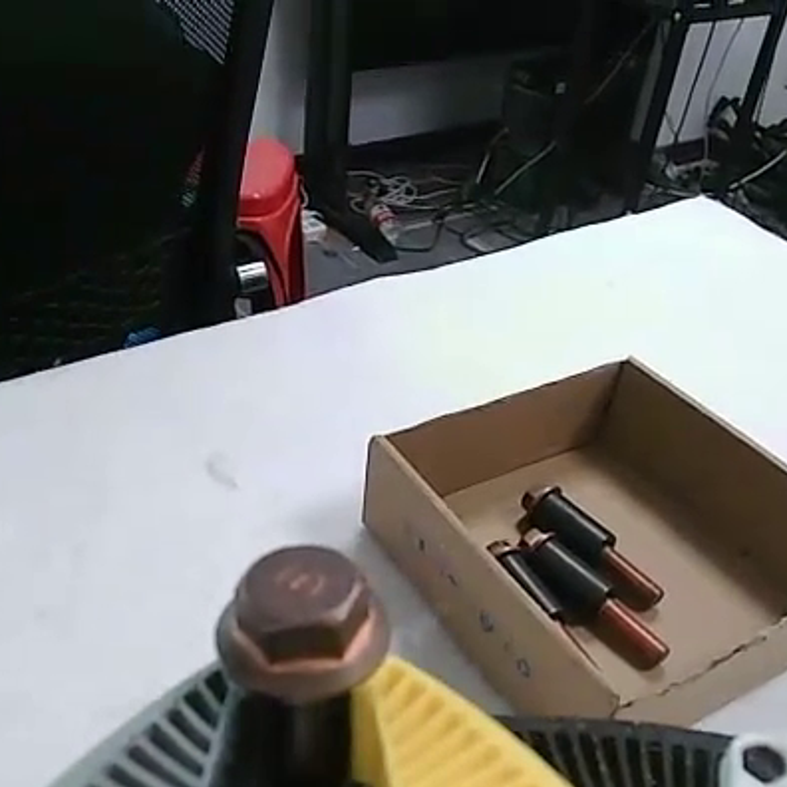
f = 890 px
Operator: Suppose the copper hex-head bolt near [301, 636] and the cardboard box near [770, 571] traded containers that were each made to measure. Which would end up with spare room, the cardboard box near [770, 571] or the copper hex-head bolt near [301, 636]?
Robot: the copper hex-head bolt
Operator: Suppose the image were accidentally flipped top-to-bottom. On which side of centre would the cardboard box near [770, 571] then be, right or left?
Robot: right
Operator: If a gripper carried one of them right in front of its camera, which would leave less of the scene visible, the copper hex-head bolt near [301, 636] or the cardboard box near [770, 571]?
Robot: the cardboard box
